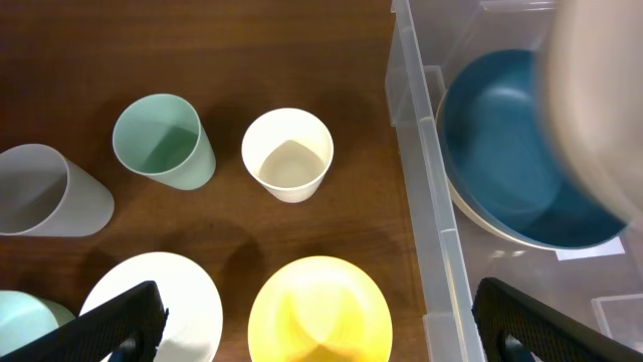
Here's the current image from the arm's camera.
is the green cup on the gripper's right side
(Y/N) N
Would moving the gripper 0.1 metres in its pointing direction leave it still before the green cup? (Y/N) Y
